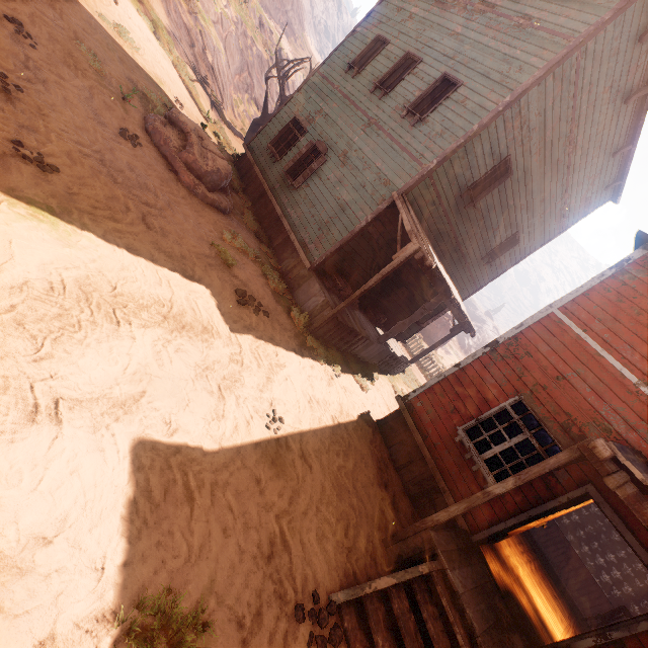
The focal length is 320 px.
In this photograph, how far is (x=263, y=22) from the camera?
107 feet

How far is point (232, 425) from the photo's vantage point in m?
4.35

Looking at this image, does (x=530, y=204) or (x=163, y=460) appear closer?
(x=163, y=460)

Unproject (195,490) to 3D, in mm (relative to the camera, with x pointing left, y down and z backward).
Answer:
(1311, 1705, -3316)

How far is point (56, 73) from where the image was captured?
6418mm

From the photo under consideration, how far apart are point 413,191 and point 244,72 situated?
2733 centimetres

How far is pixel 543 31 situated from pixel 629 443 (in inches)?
371

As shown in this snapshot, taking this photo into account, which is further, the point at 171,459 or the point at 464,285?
the point at 464,285

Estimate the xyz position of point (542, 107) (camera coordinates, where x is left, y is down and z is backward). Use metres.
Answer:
(-5.57, -5.52, -8.27)

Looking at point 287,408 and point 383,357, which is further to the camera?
point 383,357

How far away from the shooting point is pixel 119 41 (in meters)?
9.77

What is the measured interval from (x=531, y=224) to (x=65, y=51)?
47.7 feet

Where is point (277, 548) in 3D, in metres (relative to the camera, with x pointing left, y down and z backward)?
(0.53, 2.58, -3.72)

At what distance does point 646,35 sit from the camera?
7.67 meters

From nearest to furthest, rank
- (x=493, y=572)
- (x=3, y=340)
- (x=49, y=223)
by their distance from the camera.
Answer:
1. (x=3, y=340)
2. (x=49, y=223)
3. (x=493, y=572)

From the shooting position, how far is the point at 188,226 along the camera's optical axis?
284 inches

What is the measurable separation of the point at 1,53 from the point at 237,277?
208 inches

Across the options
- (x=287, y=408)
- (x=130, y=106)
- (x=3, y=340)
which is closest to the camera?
(x=3, y=340)

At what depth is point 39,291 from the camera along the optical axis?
3.35 metres

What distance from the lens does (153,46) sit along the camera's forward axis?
12.3 metres

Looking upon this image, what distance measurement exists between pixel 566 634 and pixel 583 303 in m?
7.34

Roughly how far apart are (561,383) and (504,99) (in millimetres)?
6738

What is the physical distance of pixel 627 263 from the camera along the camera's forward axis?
668cm
